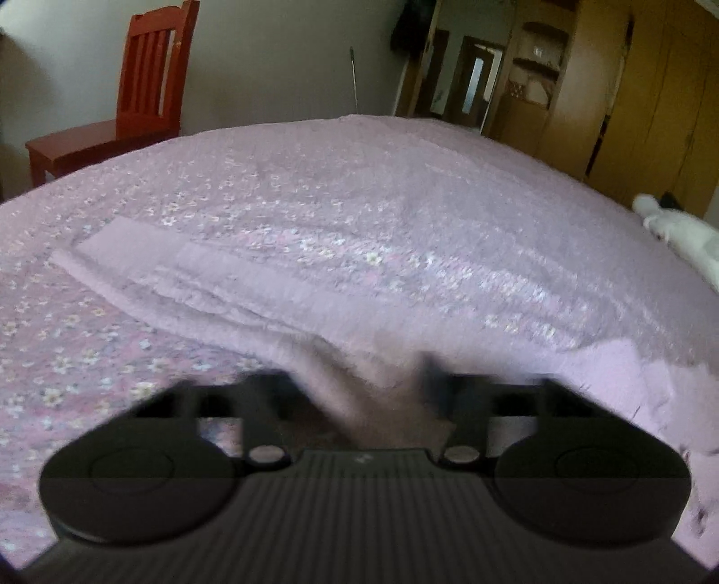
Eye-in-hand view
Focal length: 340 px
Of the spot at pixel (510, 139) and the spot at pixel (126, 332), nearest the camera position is the spot at pixel (126, 332).
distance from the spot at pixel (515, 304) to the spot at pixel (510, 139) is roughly 278.4 cm
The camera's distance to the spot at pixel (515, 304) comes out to 24.5 cm.
